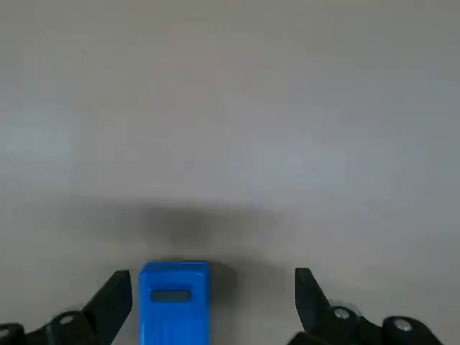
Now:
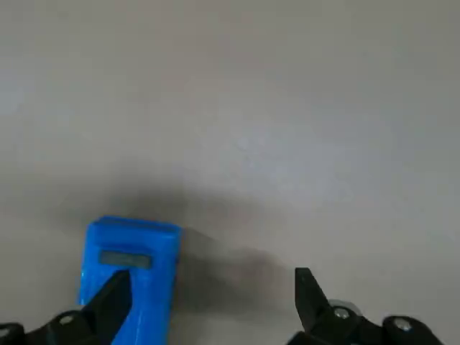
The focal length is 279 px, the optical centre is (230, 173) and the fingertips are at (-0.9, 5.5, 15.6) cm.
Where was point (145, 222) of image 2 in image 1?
[180, 262]
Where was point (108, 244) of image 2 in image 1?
[156, 285]
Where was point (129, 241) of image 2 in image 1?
[171, 281]
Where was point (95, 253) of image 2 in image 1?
[147, 294]
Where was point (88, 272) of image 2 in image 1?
[144, 311]
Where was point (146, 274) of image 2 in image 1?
[187, 304]
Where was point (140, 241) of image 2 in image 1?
[179, 280]
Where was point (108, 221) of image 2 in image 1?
[153, 267]
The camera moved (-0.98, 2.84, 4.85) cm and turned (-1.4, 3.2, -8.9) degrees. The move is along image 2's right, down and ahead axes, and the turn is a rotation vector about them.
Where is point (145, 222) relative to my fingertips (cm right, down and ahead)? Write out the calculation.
In image 1: (180, 262)
Lens distortion: small
Without the rotation = (180, 262) rotated by (1.4, -3.2, 8.9) degrees = (151, 246)
Shift in y = 246 - 222 = 24 px
Pixels from centre = 246 - 173 = 73 px
Depth = (focal length * move down - pixels from centre * move ahead) / shift = (279 * 2.84 - 73 * 4.85) / 24 = (792.36 - 354.05) / 24 = 438.31 / 24 = 18.3 cm
Right of the camera = (x - centre x) * depth / focal length = (145 - 230) * 18.3 / 279 = -5.6 cm
Down from the camera = (y - centre y) * depth / focal length = (222 - 173) * 18.3 / 279 = 3.2 cm
Offset = (right, down, depth) - fingertips = (-5.6, 3.2, 18.3) - (-0.9, 5.5, 15.6) = (-4.7, -2.3, 2.7) cm
Between the fingers? no
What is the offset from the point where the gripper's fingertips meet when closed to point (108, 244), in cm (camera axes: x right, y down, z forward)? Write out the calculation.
In image 1: (156, 285)
Lens distortion: small
Without the rotation = (156, 285) rotated by (1.4, -3.2, 8.9) degrees = (124, 265)
Shift in y = 265 - 244 = 21 px
Pixels from centre = 265 - 173 = 92 px
Depth = (focal length * move down - pixels from centre * move ahead) / shift = (279 * 2.84 - 92 * 4.85) / 21 = (792.36 - 446.2) / 21 = 346.16 / 21 = 16.5 cm
Right of the camera = (x - centre x) * depth / focal length = (108 - 230) * 16.5 / 279 = -7.2 cm
Down from the camera = (y - centre y) * depth / focal length = (244 - 173) * 16.5 / 279 = 4.2 cm
Offset = (right, down, depth) - fingertips = (-7.2, 4.2, 16.5) - (-0.9, 5.5, 15.6) = (-6.3, -1.3, 0.9) cm
Between the fingers? no
